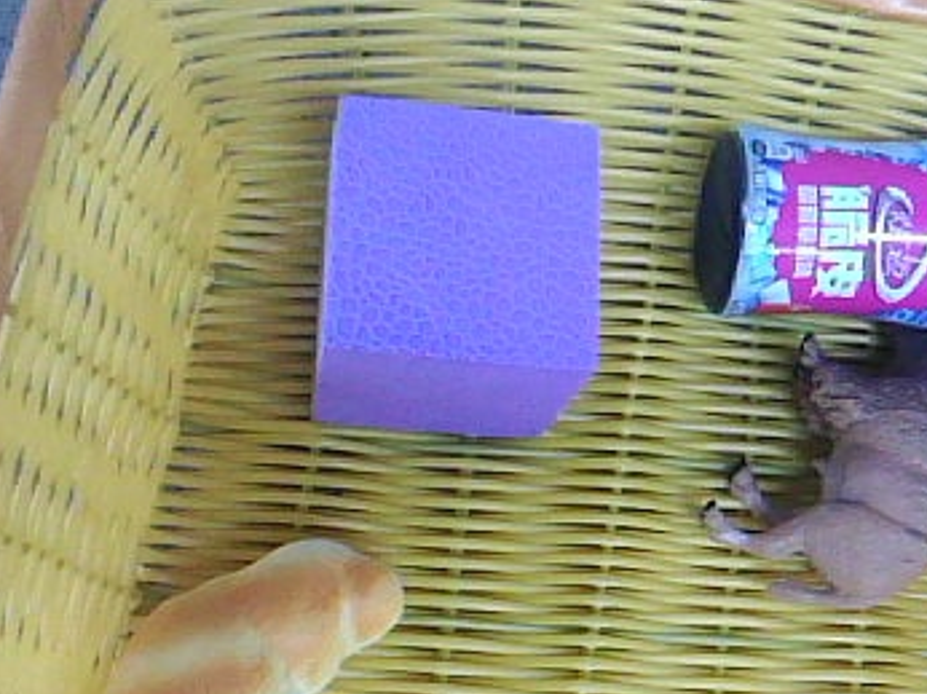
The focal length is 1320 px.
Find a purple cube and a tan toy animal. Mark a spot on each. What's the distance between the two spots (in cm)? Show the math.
Purple cube: pixel (462, 271), depth ≈ 28.7 cm
Tan toy animal: pixel (925, 459), depth ≈ 32.2 cm
Gap across the image ≈ 11.8 cm
Depth gap = 32.2 − 28.7 = 3.5 cm
Total distance = √(gap across the image² + depth gap²) = √(11.8² + 3.5²) = 12.3 cm
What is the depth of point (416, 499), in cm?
33.1
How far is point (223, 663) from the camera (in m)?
0.282
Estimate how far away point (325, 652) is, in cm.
29.5
